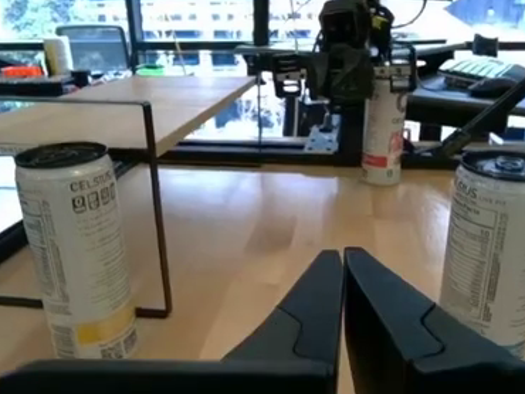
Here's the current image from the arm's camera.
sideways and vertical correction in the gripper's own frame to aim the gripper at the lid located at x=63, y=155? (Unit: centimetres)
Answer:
In the end effector's frame, pointing the fingers straight at the lid located at x=63, y=155 calls for a shift of 15.5 cm to the left and 2.4 cm down.
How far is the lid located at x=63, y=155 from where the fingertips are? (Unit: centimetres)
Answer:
Distance from the claw tips to the lid located at x=63, y=155 is estimated at 24.0 cm.
